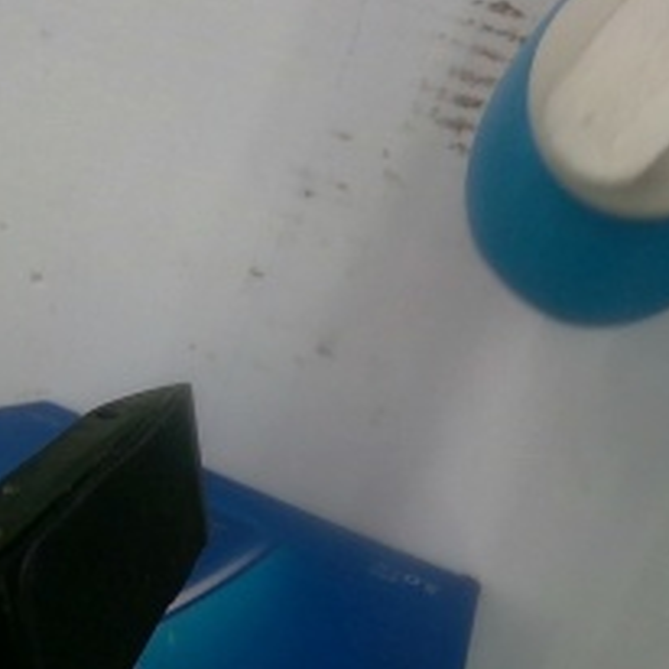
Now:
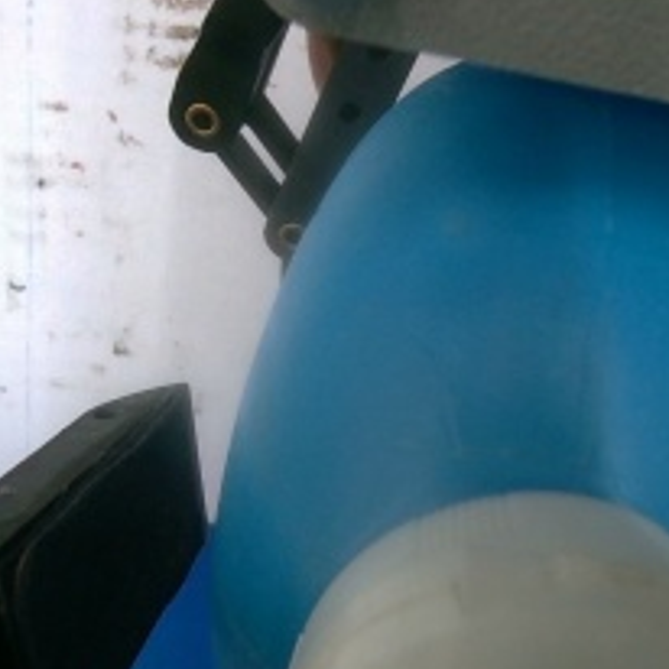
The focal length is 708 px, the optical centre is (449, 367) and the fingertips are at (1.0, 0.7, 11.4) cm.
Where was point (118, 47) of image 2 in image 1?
[409, 100]
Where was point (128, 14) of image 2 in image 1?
[425, 77]
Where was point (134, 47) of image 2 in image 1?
[422, 104]
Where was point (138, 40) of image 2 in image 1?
[427, 99]
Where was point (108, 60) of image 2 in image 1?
[398, 110]
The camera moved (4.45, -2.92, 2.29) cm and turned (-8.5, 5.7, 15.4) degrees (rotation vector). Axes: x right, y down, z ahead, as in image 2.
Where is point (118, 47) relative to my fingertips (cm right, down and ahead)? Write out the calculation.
Same point in image 1: (409, 100)
Lens distortion: small
With the camera's turn undone = (409, 100) rotated by (8.5, -5.7, -15.4) degrees = (242, 0)
Shift in x = 242 - 118 = 124 px
Pixels from centre = 242 - 449 = -207 px
Depth = (focal length * move right - pixels from centre * move ahead) / shift = (708 * 4.45 - (-207) * 2.29) / 124 = (3150.6 - (-474.03)) / 124 = 3624.63 / 124 = 29.2 cm
Right of the camera: about -13.8 cm
Down from the camera: about -13.4 cm
Offset = (right, down, depth) - fingertips = (-13.8, -13.4, 29.2) - (1.0, 0.7, 11.4) = (-14.8, -14.1, 17.8) cm
Is that point where the fingertips would close? no
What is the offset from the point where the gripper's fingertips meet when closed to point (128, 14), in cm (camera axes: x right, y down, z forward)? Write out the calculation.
Same point in image 1: (425, 77)
Lens distortion: small
With the camera's turn undone = (425, 77) rotated by (8.5, -5.7, -15.4) degrees = (252, -30)
Shift in x = 252 - 128 = 124 px
Pixels from centre = 252 - 449 = -197 px
Depth = (focal length * move right - pixels from centre * move ahead) / shift = (708 * 4.45 - (-197) * 2.29) / 124 = (3150.6 - (-451.13)) / 124 = 3601.73 / 124 = 29.0 cm
Right of the camera: about -13.3 cm
Down from the camera: about -14.6 cm
Offset = (right, down, depth) - fingertips = (-13.3, -14.6, 29.0) - (1.0, 0.7, 11.4) = (-14.3, -15.3, 17.6) cm
Is that point where the fingertips would close? no
